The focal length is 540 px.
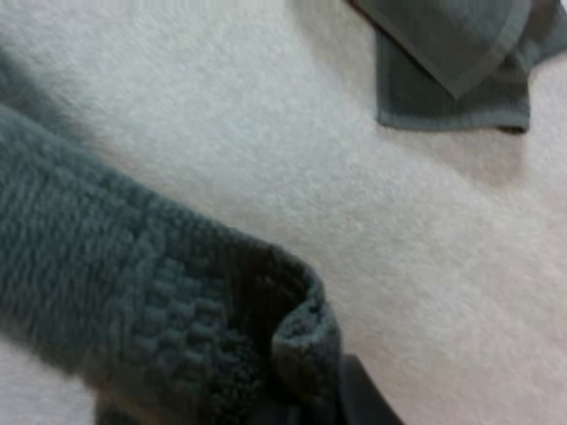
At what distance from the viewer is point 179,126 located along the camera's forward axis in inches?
16.53

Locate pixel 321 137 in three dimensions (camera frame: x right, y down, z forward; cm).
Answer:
(2.6, -6.9, 44.7)

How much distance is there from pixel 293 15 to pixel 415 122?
137 millimetres

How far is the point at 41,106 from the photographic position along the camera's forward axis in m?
0.397

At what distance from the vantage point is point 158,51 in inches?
16.71

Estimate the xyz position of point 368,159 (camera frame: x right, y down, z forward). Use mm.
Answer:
(66, -52, 454)

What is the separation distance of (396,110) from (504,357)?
0.227 metres

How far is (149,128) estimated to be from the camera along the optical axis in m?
0.414

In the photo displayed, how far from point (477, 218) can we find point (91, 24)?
1.154ft

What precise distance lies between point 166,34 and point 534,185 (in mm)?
343

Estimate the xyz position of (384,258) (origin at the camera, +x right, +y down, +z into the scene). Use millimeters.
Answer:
(78, 31, 444)

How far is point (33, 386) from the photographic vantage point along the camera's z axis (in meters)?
0.370

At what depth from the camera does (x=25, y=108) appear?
15.51 inches

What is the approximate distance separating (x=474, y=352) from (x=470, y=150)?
0.174m

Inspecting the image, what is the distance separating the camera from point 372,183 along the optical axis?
1.483 ft

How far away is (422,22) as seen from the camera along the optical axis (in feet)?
1.459

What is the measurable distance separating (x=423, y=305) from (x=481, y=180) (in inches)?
4.90

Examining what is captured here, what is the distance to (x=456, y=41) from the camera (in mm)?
443
